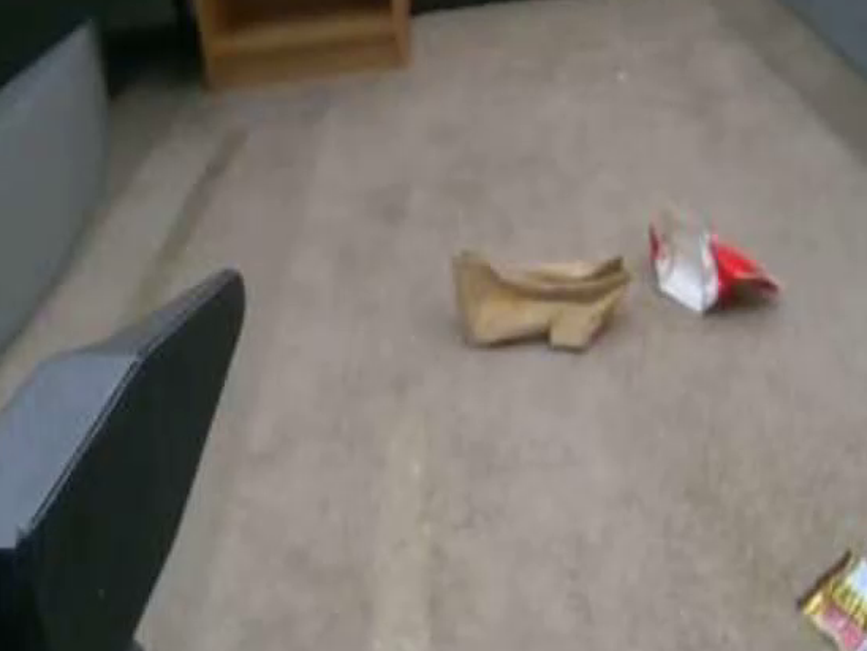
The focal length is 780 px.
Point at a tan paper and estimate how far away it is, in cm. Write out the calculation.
Location: (537, 296)
Opposite edges: (456, 299), (619, 304)
Size in pixels = √((619 - 456)² + (304 - 299)²) = 163 px
True size ≈ 17.1 cm
Depth = focal length · true size / size in pixels = 780 · 17.1 / 163 = 81.8 cm
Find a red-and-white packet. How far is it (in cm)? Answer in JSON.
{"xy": [707, 273], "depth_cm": 81.6}
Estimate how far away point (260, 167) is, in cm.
123.9
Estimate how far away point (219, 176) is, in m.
1.221
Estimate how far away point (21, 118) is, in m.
0.967
